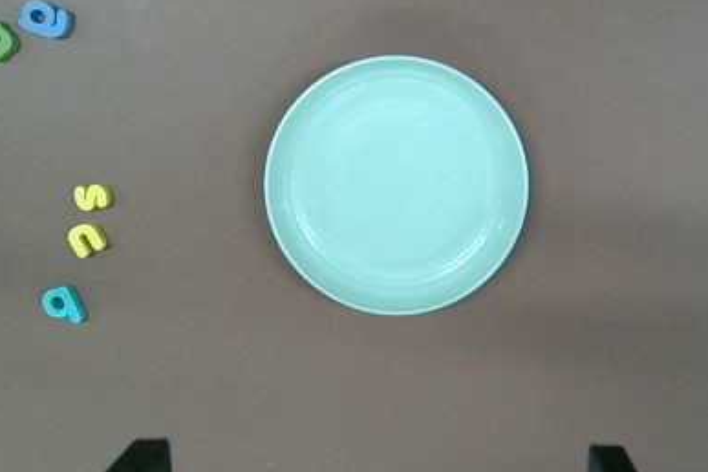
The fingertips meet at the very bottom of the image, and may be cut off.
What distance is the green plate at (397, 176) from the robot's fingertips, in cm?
roughly 39.8 cm
